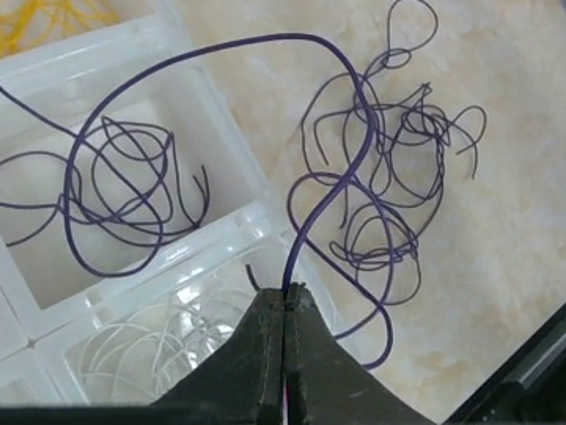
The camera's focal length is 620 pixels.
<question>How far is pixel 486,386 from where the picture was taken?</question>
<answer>494 millimetres.</answer>
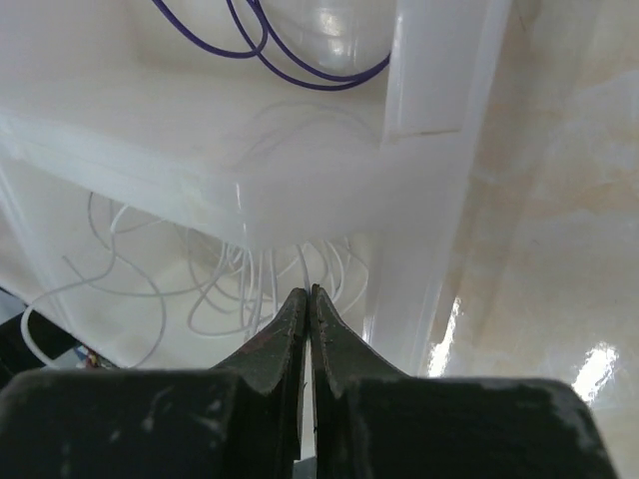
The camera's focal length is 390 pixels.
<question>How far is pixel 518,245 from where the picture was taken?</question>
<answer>143 millimetres.</answer>
